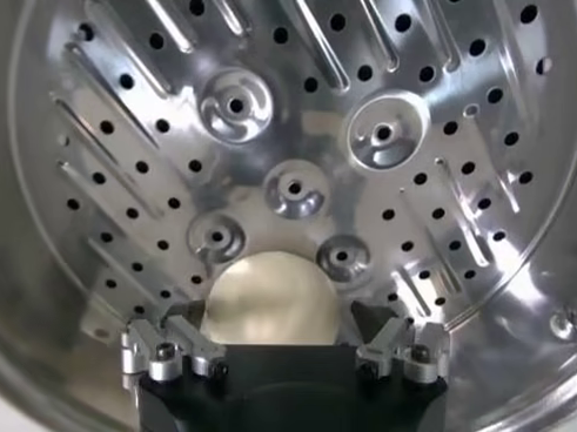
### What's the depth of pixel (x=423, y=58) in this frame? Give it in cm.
Around 17.6cm

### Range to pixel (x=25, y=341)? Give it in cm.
Around 17.0cm

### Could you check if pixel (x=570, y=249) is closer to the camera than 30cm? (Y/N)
Y

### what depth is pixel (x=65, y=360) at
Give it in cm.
Around 18.4cm

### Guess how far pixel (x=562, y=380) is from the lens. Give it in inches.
Around 7.3in

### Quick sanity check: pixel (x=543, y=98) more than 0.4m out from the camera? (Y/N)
N

